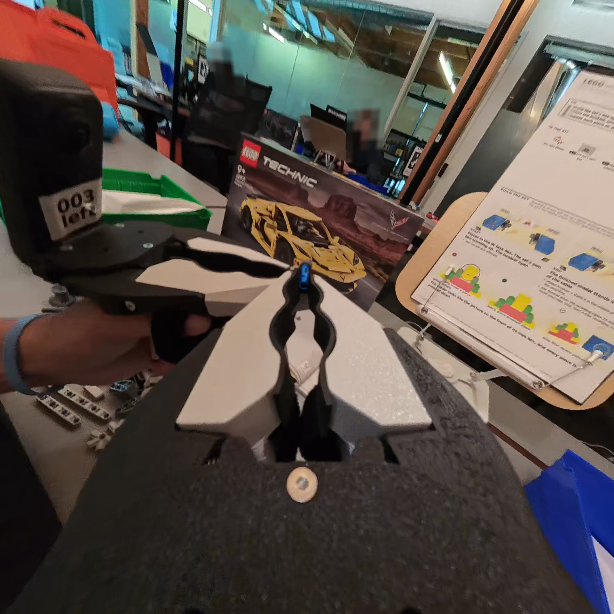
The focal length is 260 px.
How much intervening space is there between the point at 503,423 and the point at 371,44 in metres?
4.735

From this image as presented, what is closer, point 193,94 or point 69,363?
point 69,363

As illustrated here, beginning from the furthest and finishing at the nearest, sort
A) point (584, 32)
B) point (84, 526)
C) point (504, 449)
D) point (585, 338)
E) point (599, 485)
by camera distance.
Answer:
point (584, 32) → point (504, 449) → point (585, 338) → point (599, 485) → point (84, 526)

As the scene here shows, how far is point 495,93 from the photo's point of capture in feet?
9.126

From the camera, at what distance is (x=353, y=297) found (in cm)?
54.7

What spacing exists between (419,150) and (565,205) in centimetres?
258.3

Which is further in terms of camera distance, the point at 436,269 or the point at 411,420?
the point at 436,269

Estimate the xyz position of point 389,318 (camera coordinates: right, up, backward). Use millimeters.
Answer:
(215, -31, -674)

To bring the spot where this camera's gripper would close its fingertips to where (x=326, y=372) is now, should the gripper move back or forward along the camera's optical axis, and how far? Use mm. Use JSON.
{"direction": "back", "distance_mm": 74}

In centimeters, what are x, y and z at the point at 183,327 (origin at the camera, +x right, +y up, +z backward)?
(-7.4, -1.2, -15.4)

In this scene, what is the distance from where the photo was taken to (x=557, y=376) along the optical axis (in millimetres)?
388

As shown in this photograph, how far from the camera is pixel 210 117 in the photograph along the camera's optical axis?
1.375 m

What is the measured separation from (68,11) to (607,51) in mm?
7122

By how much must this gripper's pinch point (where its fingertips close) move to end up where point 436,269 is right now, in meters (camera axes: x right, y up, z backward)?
(0.235, 0.053, -0.314)

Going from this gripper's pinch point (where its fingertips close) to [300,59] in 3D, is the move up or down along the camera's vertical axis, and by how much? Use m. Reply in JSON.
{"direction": "up", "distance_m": 3.715}

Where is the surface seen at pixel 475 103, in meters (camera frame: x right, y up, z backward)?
(1.292, 1.562, -1.980)

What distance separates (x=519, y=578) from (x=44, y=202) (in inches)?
8.65

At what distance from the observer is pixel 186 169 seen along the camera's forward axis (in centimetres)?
135.5

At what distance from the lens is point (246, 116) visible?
1308 mm

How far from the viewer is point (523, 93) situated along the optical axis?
9.188 ft

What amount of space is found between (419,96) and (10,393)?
4735 millimetres

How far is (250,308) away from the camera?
107 mm

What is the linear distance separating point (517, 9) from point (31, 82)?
1735mm

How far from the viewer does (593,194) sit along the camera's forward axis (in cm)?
38.8

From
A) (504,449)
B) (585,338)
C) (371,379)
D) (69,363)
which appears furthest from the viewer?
(504,449)

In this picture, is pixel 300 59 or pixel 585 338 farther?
pixel 300 59

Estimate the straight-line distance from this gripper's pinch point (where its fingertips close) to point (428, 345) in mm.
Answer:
567
